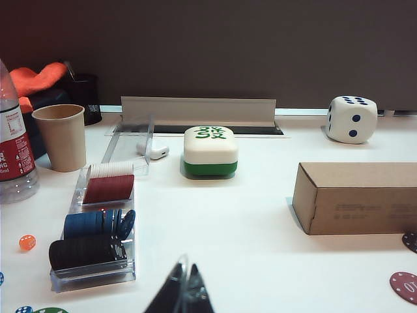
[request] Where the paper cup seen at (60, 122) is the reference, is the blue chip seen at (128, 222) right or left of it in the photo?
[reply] Right.
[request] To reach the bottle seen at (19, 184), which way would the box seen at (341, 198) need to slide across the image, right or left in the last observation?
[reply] Left.
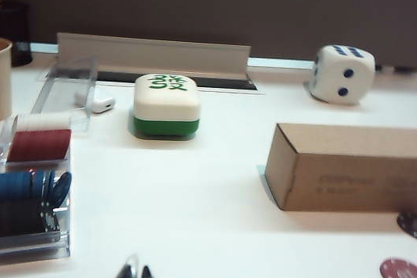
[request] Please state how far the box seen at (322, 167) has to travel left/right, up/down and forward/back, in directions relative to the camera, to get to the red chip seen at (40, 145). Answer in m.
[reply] 0.276 m to the left, 0.020 m up and 0.036 m forward.
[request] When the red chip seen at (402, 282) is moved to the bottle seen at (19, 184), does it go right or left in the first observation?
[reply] Left.
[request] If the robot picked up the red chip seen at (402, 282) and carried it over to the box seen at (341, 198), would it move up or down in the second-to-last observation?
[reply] Up.
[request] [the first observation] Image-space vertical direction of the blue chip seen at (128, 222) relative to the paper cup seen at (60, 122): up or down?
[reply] Down.
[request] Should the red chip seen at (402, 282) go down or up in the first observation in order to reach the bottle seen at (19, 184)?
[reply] Up.
